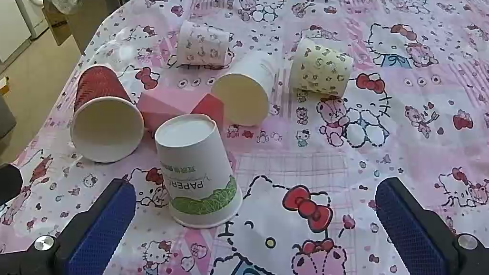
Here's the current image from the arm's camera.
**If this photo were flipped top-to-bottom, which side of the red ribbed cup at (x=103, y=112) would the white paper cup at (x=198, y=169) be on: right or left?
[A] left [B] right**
[B]

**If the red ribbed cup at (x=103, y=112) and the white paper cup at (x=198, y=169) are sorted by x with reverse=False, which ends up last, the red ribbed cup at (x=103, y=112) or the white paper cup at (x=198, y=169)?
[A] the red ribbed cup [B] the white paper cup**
[B]

